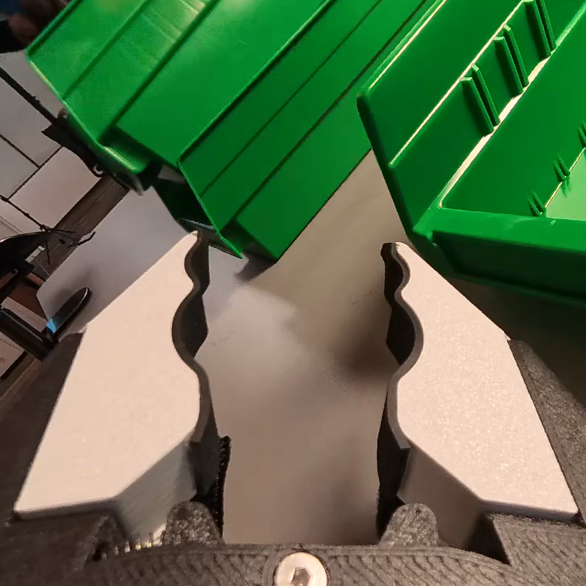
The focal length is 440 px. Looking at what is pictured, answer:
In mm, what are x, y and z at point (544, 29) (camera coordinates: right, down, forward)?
(102, -107, 172)

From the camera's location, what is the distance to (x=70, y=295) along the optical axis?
61.4cm

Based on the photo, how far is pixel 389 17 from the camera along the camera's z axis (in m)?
0.304

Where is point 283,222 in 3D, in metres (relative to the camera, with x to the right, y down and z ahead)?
(-0.006, -0.052, 0.315)

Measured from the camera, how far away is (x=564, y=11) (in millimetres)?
180

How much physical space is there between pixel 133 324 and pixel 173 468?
37 millimetres

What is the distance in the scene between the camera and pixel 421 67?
5.87 inches

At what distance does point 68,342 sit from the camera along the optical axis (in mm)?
90

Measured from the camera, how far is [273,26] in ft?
0.885

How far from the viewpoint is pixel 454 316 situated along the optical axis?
0.323 feet

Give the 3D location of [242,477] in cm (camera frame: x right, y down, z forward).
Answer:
(-2.4, 8.8, 21.3)

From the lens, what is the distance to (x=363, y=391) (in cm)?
19.9

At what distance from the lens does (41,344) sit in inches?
22.68
